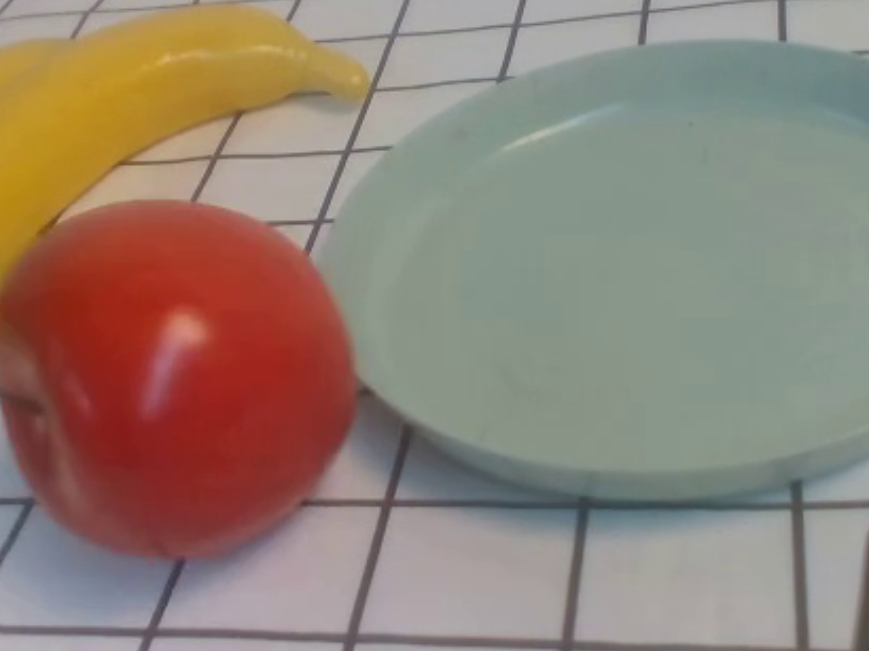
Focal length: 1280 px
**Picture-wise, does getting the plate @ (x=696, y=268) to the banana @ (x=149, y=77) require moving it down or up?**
Up.

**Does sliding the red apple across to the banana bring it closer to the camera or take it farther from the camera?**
Farther.

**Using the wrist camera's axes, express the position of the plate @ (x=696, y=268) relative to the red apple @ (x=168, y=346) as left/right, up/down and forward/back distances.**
Right: 12.8 centimetres, up: 2.4 centimetres, forward: 8.6 centimetres.

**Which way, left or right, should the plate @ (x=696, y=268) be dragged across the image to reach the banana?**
Left.

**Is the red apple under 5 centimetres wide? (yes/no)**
No.

